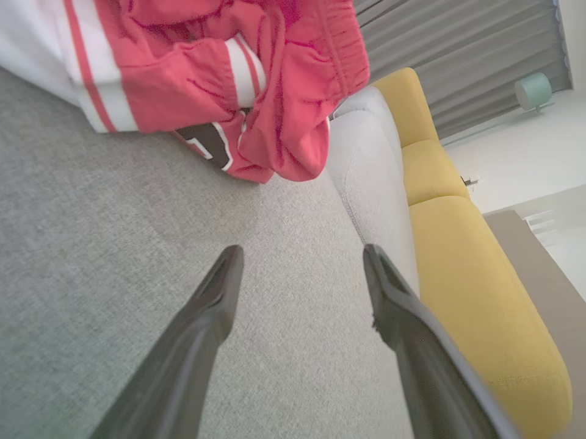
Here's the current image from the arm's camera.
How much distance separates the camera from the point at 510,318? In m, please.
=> Approximately 0.818 m.
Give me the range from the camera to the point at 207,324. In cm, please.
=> Estimated at 7.4 cm.
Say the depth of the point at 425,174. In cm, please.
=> The camera is 194.2 cm from the point at 425,174.
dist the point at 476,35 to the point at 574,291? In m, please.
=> It comes to 2.906 m.
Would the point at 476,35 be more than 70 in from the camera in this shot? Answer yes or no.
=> yes
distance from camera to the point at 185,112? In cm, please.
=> 14.6 cm.
